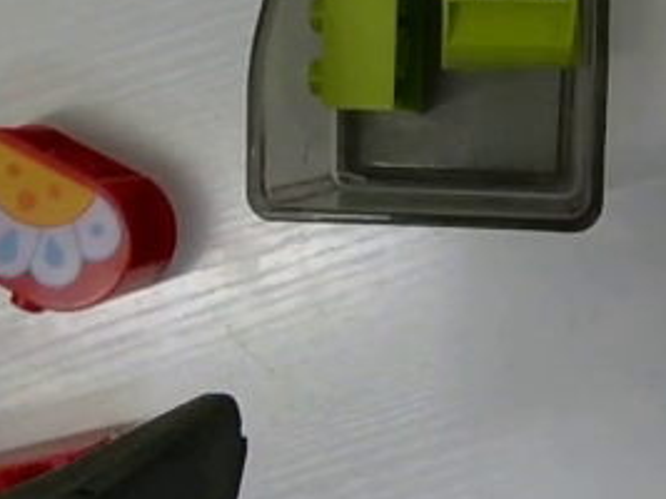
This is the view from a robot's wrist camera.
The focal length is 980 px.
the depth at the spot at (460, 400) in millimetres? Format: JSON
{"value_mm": 289}
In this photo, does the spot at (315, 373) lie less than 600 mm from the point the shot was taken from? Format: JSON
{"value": true}
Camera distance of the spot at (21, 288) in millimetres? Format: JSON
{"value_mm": 282}
